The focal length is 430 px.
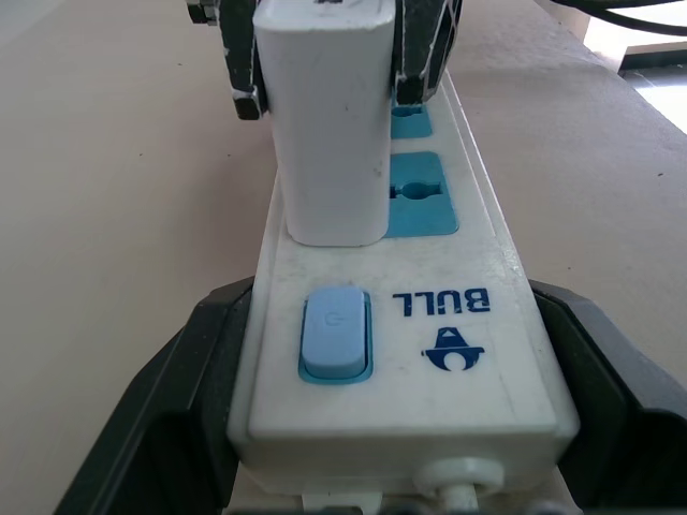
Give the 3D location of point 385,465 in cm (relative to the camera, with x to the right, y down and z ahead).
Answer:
(0.7, 3.6, 7.3)

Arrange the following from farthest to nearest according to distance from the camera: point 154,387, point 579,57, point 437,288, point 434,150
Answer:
1. point 579,57
2. point 434,150
3. point 437,288
4. point 154,387

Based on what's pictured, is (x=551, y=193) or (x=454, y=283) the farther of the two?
(x=551, y=193)

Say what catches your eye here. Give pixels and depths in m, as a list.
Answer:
- pale blue switch (335, 333): 0.076 m
- white charger (327, 118): 0.075 m

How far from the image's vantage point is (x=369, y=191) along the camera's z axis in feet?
0.283

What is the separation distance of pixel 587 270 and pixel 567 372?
0.069 m

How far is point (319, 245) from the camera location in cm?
9.5

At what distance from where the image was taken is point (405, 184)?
10.8 centimetres

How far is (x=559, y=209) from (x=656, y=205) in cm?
3.3

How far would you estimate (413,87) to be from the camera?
7.0 centimetres

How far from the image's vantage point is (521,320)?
7.7 centimetres

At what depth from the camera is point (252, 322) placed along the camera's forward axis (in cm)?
8.3

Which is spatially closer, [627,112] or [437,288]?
[437,288]

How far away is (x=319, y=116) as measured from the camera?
7.4 cm

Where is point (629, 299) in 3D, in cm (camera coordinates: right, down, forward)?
(8.2, 1.2, 12.0)

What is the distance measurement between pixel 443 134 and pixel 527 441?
88 mm

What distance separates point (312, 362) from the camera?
0.072 metres
